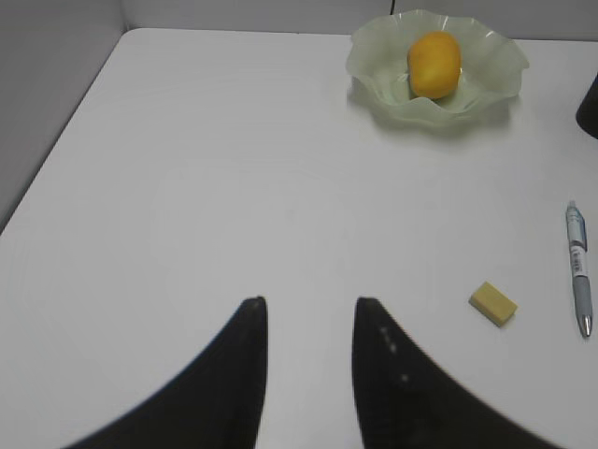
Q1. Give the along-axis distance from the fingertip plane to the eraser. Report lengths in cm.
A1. 23.3 centimeters.

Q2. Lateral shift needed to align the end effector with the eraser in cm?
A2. 15.2 centimeters to the right.

